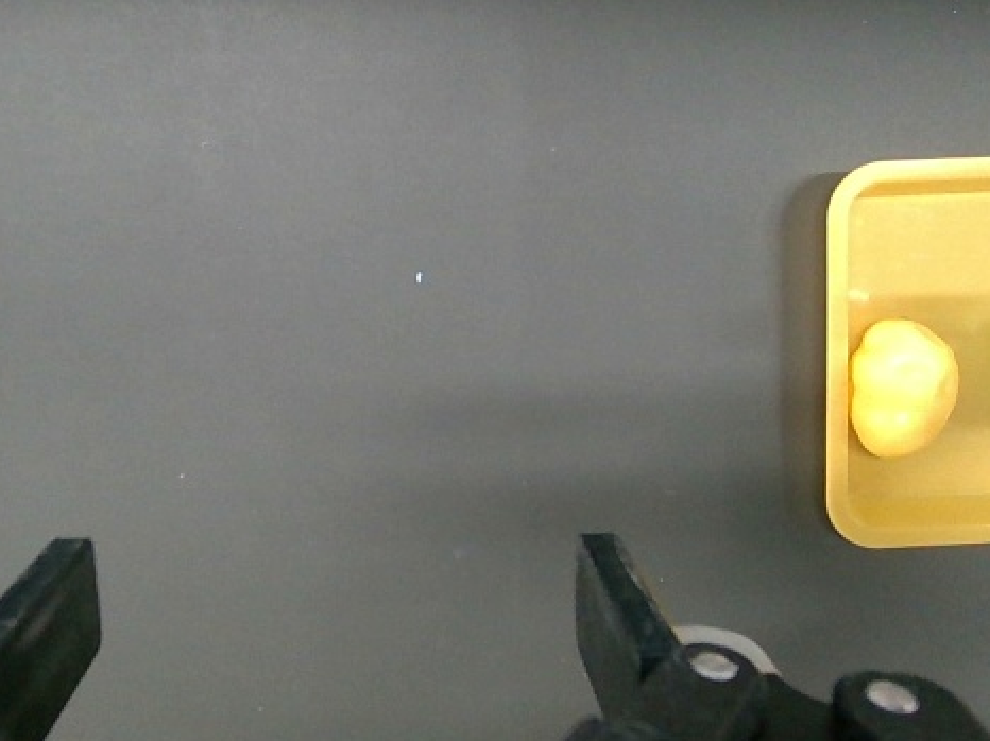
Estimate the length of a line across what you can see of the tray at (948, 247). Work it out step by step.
Physical span ≈ 26.4 cm
Edges: (945, 160), (945, 542)
Span in pixels = 542 - 160 = 382 px
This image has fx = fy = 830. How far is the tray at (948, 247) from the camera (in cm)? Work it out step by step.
Distance from the camera = focal length · physical span / span in pixels = 830 · 26.4 / 382 = 57.4 cm
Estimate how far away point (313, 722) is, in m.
0.600
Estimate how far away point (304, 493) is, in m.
0.585
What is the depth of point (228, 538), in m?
0.587
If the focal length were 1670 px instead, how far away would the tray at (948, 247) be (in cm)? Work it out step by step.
Distance from the camera = focal length · physical span / span in pixels = 1670 · 26.4 / 382 = 115.4 cm
